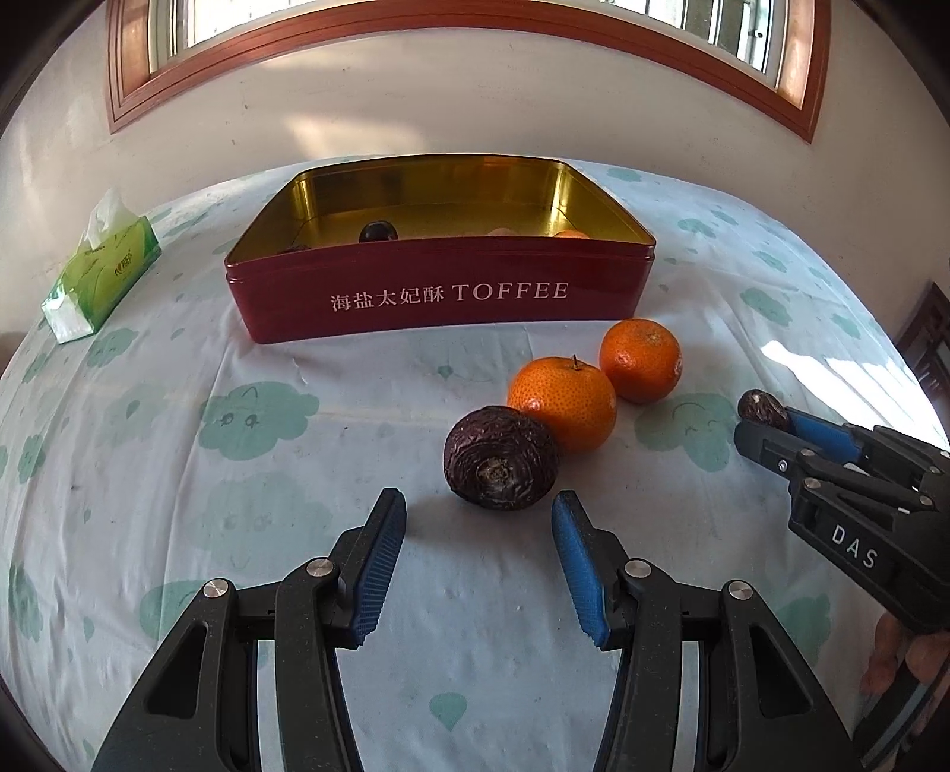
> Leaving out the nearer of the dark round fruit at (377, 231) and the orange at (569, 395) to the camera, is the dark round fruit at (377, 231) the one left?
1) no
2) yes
2
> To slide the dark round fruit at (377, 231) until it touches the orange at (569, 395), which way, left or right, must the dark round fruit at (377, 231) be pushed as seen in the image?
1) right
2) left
1
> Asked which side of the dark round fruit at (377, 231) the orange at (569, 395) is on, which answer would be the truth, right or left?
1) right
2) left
1
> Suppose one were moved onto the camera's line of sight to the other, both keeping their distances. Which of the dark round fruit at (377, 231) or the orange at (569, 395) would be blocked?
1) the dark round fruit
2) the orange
1
